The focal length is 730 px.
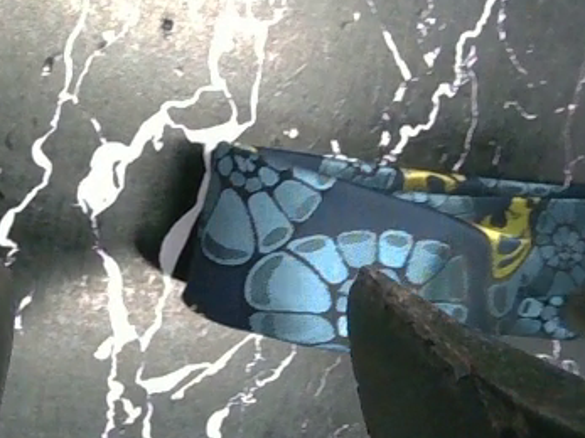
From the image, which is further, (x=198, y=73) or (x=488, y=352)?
(x=198, y=73)

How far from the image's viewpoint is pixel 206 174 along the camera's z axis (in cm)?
20.7

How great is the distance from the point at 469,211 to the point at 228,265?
3.65 inches

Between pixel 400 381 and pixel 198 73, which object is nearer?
pixel 400 381

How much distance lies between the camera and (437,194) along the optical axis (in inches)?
8.99

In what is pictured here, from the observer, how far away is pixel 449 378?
96mm

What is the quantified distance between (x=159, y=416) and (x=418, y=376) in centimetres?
12.9

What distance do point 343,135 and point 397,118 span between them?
19mm

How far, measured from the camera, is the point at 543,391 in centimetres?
8.8

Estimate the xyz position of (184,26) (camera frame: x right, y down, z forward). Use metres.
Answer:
(-0.030, -0.053, 0.195)

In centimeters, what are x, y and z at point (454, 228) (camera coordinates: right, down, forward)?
(3.8, 0.2, 18.4)

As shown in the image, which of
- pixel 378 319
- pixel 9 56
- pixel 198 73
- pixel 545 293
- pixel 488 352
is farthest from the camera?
pixel 545 293

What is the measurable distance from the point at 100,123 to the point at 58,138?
0.01m

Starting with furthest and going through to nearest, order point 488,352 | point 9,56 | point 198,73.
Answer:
1. point 198,73
2. point 9,56
3. point 488,352

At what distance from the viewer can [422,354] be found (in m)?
0.11

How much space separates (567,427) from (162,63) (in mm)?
150

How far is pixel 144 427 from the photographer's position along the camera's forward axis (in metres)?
0.21

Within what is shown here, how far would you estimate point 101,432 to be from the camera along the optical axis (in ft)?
0.69

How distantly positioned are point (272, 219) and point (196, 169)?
41 millimetres

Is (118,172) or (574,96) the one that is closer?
(118,172)

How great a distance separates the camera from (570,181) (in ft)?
0.89

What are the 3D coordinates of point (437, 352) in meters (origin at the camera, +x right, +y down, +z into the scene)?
(0.019, 0.018, 0.101)

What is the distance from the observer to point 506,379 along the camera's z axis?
9.1 centimetres
